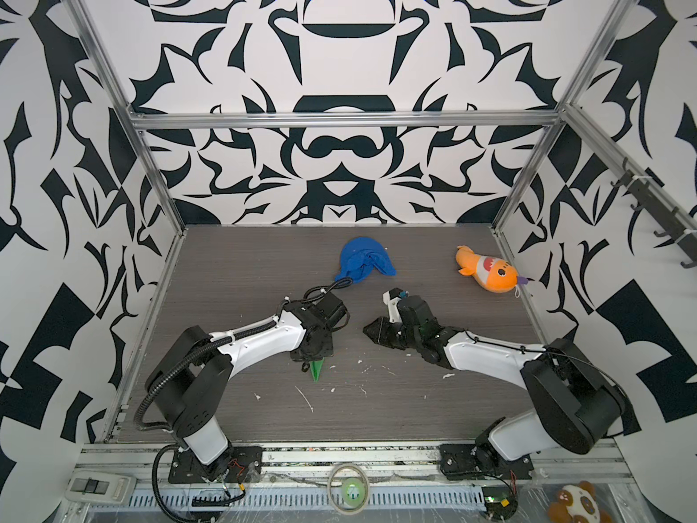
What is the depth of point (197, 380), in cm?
45.2
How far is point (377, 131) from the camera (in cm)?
101.1
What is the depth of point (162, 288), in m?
1.124
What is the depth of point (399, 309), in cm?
73.9
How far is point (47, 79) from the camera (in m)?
0.699
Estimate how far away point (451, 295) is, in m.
1.052
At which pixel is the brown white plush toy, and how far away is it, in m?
(577, 506), 0.682 m
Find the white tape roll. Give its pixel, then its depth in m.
(329, 495), 0.703 m
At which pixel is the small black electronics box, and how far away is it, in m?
(501, 503), 0.716 m
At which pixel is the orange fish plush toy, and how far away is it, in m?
(496, 274), 0.998 m
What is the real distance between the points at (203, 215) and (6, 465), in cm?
84.6
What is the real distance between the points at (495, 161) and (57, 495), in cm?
142.4
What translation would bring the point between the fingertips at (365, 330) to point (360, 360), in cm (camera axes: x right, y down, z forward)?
-1.2, 8.4, 0.8
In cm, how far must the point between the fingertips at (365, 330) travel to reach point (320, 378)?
17.2
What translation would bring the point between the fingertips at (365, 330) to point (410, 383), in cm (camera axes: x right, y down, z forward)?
11.2, 13.1, -3.1
